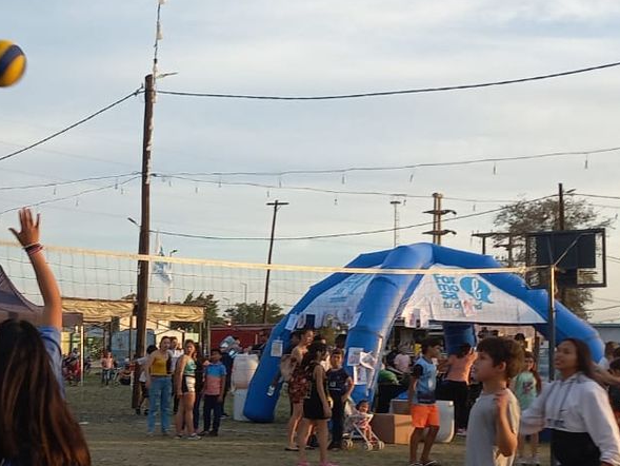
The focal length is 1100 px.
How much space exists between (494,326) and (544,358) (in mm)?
3640

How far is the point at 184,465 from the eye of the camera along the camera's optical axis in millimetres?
13200

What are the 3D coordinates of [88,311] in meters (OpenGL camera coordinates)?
(-11.22, -3.99, -55.24)

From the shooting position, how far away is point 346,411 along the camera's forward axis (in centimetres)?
1638

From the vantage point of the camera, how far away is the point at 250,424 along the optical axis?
67.0 feet

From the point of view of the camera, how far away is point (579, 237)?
26575 millimetres

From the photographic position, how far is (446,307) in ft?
66.2

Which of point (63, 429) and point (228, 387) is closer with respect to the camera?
point (63, 429)

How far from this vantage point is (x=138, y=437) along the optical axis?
1728cm

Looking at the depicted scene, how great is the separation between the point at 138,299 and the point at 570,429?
704 inches

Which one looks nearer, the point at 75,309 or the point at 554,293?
the point at 554,293

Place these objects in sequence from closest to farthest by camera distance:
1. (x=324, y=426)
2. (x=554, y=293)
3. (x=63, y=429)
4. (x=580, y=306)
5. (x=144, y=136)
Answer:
1. (x=63, y=429)
2. (x=324, y=426)
3. (x=554, y=293)
4. (x=144, y=136)
5. (x=580, y=306)

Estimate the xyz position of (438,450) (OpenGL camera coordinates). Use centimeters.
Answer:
(182, -312, -1615)

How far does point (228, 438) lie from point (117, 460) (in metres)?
4.01

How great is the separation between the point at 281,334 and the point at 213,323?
39.7m

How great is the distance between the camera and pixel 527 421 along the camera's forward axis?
270 inches

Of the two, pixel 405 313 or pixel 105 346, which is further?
pixel 105 346

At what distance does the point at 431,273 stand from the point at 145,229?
7266mm

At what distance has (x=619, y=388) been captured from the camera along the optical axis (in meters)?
12.2

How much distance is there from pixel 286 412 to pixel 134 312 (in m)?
7.59

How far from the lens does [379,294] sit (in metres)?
18.9

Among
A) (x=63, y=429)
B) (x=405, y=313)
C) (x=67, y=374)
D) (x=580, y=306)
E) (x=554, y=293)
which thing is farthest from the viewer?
(x=580, y=306)

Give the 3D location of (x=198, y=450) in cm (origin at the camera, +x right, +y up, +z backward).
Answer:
(-154, -302, -1518)
